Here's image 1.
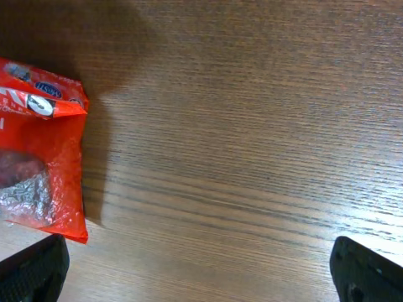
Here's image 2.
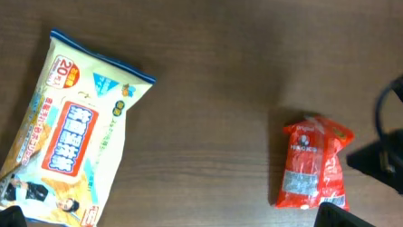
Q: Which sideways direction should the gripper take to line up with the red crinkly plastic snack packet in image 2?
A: right
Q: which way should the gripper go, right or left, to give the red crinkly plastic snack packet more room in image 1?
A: right
